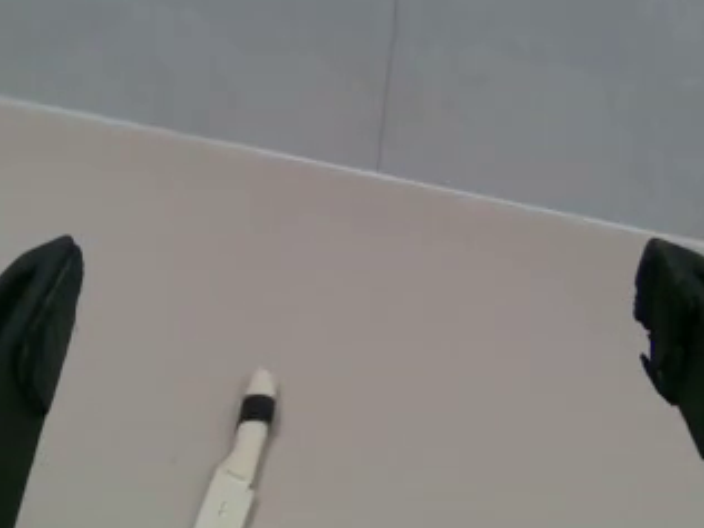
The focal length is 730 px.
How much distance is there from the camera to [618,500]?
1.431 ft

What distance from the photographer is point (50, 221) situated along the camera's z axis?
1.980 feet

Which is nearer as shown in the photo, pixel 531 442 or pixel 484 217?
pixel 531 442

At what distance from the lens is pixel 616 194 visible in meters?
0.74

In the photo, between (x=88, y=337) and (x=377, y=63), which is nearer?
(x=88, y=337)

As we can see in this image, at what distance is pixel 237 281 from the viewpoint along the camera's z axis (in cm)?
55.9

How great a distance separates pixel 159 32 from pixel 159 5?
2.9 centimetres

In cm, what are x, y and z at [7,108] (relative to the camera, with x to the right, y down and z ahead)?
(-36.7, -16.6, 75.8)

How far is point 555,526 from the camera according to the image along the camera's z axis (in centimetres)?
41.7

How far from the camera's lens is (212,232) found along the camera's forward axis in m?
0.61

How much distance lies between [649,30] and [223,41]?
42.1 cm

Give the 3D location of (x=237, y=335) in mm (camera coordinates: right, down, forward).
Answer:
(-82, 51, 513)

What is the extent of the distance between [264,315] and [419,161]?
0.33m

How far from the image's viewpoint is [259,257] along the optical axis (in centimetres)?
58.6

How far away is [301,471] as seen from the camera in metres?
0.43

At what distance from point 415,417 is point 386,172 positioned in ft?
1.18

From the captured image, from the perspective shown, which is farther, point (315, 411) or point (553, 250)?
point (553, 250)

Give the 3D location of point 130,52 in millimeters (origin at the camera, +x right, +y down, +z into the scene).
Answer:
(-254, -242, 822)

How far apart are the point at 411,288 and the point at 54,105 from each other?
1.592ft

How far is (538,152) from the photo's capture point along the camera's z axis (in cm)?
73.7

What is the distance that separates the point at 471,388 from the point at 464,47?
35.4 cm
